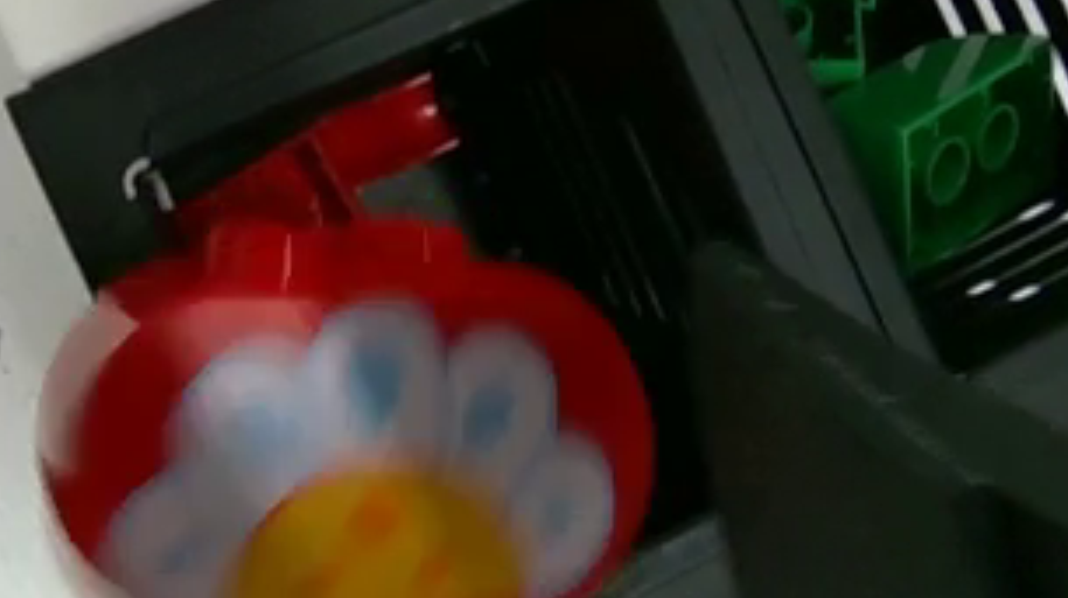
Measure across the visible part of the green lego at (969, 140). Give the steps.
Physical size ≈ 3.6 cm
Opposite edges: (922, 47), (1007, 216)
Size in pixels = √((1007 - 922)² + (216 - 47)²) = 189 px
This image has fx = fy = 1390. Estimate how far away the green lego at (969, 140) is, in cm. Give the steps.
Depth = focal length · physical size / size in pixels = 1390 · 3.6 / 189 = 26.5 cm
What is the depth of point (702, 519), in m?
0.189
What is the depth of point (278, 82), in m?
0.185
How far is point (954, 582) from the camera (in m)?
0.081
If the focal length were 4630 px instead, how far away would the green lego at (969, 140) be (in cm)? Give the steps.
Depth = focal length · physical size / size in pixels = 4630 · 3.6 / 189 = 88.2 cm
